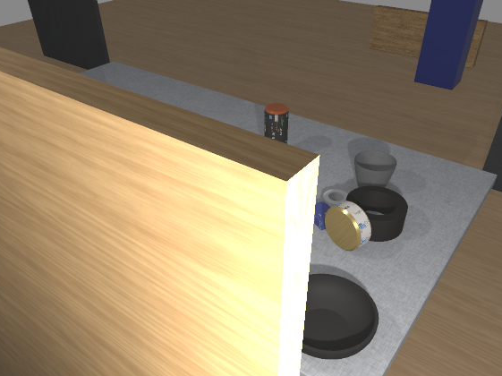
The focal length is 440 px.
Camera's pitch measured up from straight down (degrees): 56
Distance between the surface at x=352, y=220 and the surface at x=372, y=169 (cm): 26
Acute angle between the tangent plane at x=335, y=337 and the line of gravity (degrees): 90
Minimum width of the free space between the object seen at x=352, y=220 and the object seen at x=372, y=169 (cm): 13
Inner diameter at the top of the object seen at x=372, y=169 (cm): 8
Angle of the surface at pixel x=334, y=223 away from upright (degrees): 0
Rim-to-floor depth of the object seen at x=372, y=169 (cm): 7
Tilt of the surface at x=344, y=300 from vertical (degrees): 51
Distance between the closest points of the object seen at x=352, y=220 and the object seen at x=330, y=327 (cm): 9
